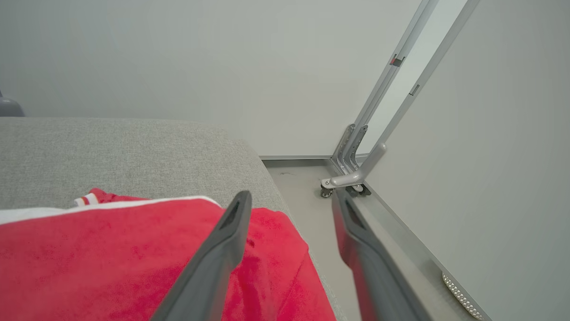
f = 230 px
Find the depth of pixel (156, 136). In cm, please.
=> Depth: 33 cm.
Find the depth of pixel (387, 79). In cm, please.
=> Depth: 74 cm.
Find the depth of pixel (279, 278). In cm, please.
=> Depth: 18 cm.
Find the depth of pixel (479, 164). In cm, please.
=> Depth: 48 cm.
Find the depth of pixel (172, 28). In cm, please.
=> Depth: 51 cm.
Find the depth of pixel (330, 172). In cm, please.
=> Depth: 97 cm.
